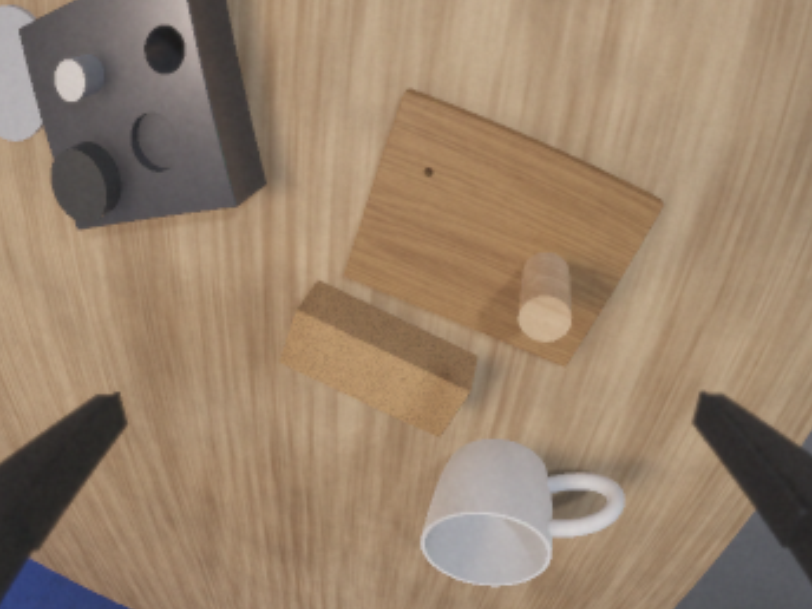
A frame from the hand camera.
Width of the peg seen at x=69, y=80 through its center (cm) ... 2
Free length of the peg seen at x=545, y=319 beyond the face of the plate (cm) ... 4
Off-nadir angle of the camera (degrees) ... 33
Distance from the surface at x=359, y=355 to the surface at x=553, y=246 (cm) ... 10
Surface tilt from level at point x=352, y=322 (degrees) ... 89
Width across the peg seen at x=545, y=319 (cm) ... 2
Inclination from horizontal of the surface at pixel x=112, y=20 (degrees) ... 0
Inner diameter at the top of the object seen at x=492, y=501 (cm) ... 7
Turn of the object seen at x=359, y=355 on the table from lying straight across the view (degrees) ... 22
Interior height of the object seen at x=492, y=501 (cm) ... 6
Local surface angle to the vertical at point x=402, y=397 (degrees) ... 90
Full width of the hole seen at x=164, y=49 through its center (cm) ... 2
